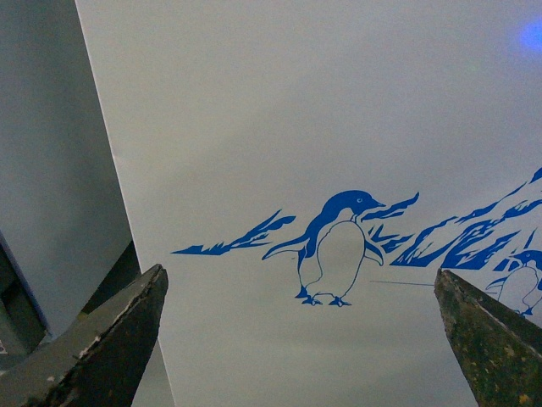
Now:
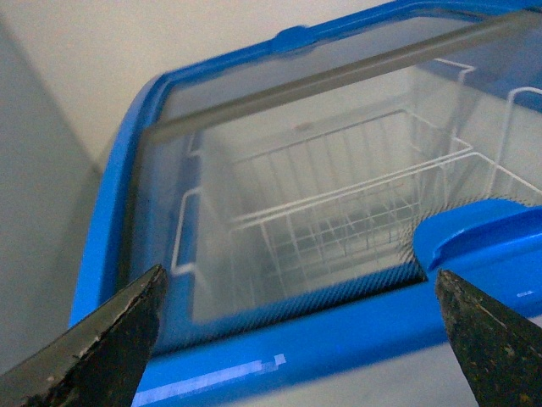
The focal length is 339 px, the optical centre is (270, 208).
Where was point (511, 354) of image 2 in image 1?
on the gripper
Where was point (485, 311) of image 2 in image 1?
on the gripper
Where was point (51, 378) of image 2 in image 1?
on the gripper
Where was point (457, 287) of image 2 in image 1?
on the gripper
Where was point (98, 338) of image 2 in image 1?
on the gripper
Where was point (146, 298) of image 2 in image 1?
on the gripper
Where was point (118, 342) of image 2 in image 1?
on the gripper
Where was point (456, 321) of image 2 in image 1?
on the gripper
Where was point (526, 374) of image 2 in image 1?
on the gripper
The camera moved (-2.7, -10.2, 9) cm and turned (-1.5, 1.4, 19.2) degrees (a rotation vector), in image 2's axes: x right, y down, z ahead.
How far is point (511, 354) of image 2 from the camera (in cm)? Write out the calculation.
Same point in image 1: it moves with the camera, so can't triangulate
Depth ≈ 7.3 cm
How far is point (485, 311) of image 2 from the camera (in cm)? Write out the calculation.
Same point in image 1: it moves with the camera, so can't triangulate
Depth ≈ 8.0 cm
